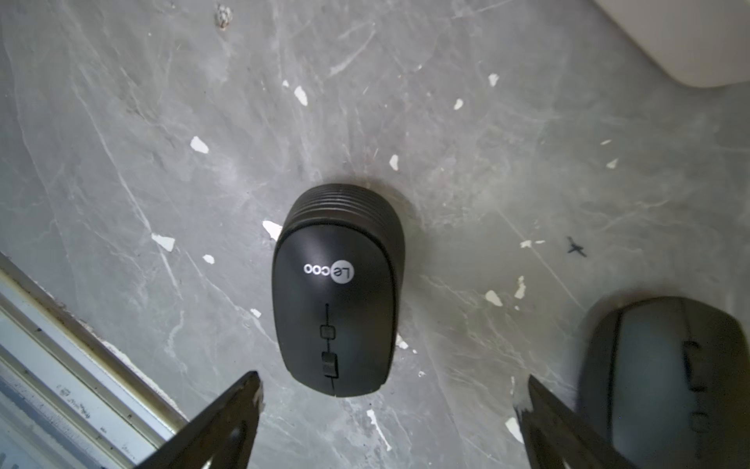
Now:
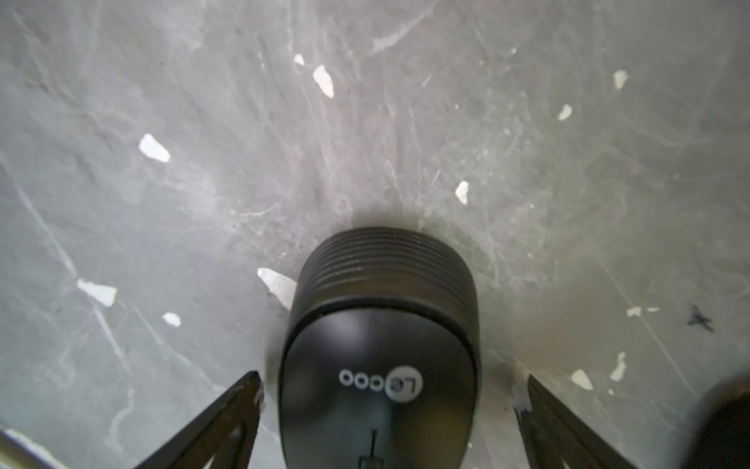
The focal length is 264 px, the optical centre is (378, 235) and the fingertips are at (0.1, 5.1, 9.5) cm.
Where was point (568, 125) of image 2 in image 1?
[462, 112]
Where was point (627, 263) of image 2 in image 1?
[515, 207]
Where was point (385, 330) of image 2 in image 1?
[330, 238]
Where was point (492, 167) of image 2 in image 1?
[412, 144]
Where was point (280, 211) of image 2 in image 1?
[276, 181]
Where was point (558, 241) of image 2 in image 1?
[463, 193]
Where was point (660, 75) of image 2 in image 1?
[521, 75]
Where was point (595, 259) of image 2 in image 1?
[492, 205]
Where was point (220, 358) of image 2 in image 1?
[239, 286]
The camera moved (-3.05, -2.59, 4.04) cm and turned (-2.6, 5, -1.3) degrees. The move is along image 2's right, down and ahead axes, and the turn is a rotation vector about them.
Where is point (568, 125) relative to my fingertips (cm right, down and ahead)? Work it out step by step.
Match in image 1: (462, 112)
Lens distortion: small
With the camera's turn undone = (462, 112) rotated by (2.6, -5, 1.3) degrees = (442, 102)
Parallax in x = 442 - 568 = -126 px
Pixels from centre = 442 - 378 = 64 px
Depth = (focal length * move right - pixels from centre * move ahead) / parallax = (264 * (-3.05) - 64 * 4.04) / (-126) = (-805.2 - 258.56) / (-126) = -1063.76 / (-126) = 8.4 cm
Right of the camera: about 6.1 cm
Down from the camera: about -3.3 cm
From the fingertips = (right, down, depth) - fingertips = (6.1, -3.3, 8.4) - (0.1, 5.1, 9.5) = (6.0, -8.4, -1.1) cm
Between the fingers? no
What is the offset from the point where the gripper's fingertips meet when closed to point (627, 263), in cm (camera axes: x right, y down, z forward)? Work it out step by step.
Match in image 1: (515, 207)
Lens distortion: small
With the camera's turn undone = (515, 207) rotated by (2.6, -5, 1.3) degrees = (488, 199)
Parallax in x = 488 - 627 = -139 px
Pixels from centre = 488 - 378 = 110 px
Depth = (focal length * move right - pixels from centre * move ahead) / parallax = (264 * (-3.05) - 110 * 4.04) / (-139) = (-805.2 - 444.4) / (-139) = -1249.6 / (-139) = 9.0 cm
Right of the camera = (x - centre x) * depth / focal length = (627 - 378) * 9.0 / 264 = 8.5 cm
Down from the camera = (y - centre y) * depth / focal length = (263 - 235) * 9.0 / 264 = 1.0 cm
From the fingertips = (right, down, depth) - fingertips = (8.5, 1.0, 9.0) - (0.1, 5.1, 9.5) = (8.4, -4.1, -0.5) cm
Between the fingers? no
